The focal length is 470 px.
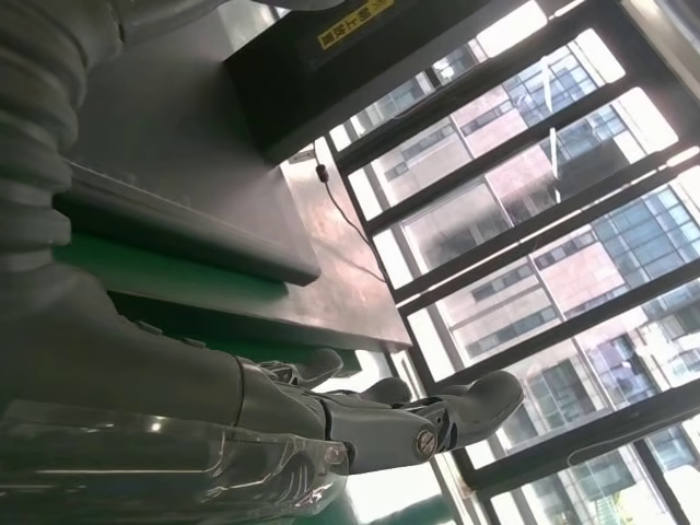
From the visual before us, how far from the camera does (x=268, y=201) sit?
47.2cm

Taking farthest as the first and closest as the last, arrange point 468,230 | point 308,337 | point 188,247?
point 468,230
point 308,337
point 188,247

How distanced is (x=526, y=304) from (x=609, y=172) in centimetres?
90.3

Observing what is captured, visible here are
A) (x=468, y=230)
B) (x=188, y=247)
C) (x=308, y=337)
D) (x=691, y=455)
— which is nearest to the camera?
(x=188, y=247)

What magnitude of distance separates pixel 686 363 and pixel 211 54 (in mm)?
2612

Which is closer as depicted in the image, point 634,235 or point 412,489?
point 412,489

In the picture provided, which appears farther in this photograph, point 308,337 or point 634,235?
point 634,235

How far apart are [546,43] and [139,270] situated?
3292 millimetres

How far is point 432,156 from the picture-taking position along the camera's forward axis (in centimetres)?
323.3

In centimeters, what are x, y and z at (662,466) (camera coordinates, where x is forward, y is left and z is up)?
(220.2, -156.8, -102.6)

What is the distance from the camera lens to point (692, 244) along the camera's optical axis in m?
2.303

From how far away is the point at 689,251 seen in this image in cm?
230.6

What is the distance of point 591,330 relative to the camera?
2484mm

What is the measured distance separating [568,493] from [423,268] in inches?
60.54

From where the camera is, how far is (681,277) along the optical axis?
7.520ft

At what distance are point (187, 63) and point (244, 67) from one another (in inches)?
3.52

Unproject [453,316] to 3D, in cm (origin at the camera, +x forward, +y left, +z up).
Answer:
(291.5, -65.4, -34.1)

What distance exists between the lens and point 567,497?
7.826 feet

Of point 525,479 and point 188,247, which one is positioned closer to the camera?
point 188,247

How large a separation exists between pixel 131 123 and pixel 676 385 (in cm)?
270.2

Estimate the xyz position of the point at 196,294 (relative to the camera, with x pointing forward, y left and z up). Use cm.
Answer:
(36.4, 11.4, -2.4)

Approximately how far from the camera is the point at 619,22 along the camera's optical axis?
2731 millimetres

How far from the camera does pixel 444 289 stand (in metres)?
2.958
